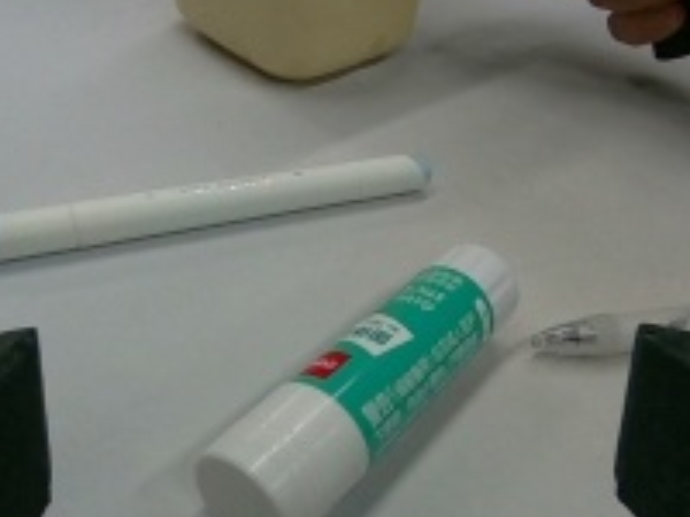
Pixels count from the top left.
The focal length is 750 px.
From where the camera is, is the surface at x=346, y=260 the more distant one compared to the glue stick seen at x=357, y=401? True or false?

true

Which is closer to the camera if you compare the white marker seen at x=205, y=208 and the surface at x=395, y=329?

Going with the surface at x=395, y=329.

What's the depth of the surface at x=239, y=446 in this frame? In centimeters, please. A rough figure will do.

The camera is 14 centimeters from the surface at x=239, y=446.

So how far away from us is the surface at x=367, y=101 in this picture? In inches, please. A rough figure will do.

Approximately 12 inches.

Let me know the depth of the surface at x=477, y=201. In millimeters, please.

Looks like 267 millimeters.

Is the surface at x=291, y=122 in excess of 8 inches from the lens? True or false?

true

